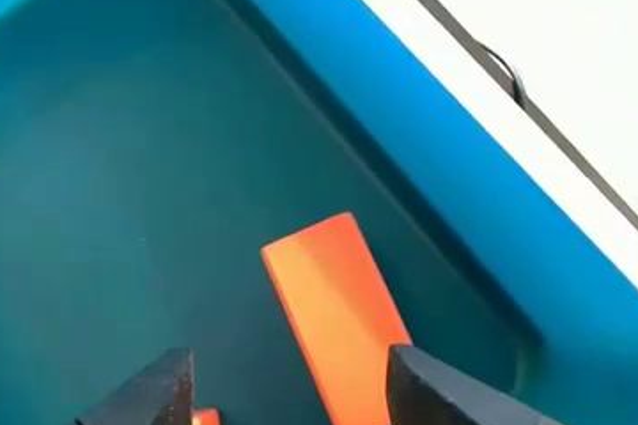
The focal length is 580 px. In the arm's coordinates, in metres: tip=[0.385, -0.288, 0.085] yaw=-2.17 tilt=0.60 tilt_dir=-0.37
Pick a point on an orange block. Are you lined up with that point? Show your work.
Orange block: pixel (339, 305)
Where the gripper would land if it went straight down: (311, 383)
Error right in the picture ~ 0.010 m
Error up in the picture ~ 0.020 m
Picture right, in the arm's axes = (cos(yaw), sin(yaw)) = (cos(-2.17), sin(-2.17)) = (-0.564, -0.826)
Picture up, in the arm's axes = (-sin(yaw), cos(yaw)) = (0.826, -0.564)
Move = error right * picture right + error up * picture up = 0.010 * (-0.564, -0.826) + 0.020 * (0.826, -0.564) = (0.011, -0.020) m
New position = tip + move = (0.385, -0.288) + (0.011, -0.020) = (0.396, -0.308) m
Length of the move = sqrt(0.011**2 + (-0.020)**2) = 0.023 m
Lined up (within 0.02 m)? 0.023 >= 0.02, so no
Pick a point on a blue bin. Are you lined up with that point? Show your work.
Blue bin: pixel (4, 142)
Where the gripper would land if it went straight down: (311, 383)
Error right in the picture ~ -0.115 m
Error up in the picture ~ 0.092 m
Picture right, in the arm's axes = (cos(yaw), sin(yaw)) = (cos(-2.17), sin(-2.17)) = (-0.564, -0.826)
Picture up, in the arm's axes = (-sin(yaw), cos(yaw)) = (0.826, -0.564)
Move = error right * picture right + error up * picture up = -0.115 * (-0.564, -0.826) + 0.092 * (0.826, -0.564) = (0.141, 0.043) m
New position = tip + move = (0.385, -0.288) + (0.141, 0.043) = (0.526, -0.245) m
Length of the move = sqrt(0.141**2 + 0.043**2) = 0.147 m
Lined up (within 0.02 m)? 0.147 >= 0.02, so no
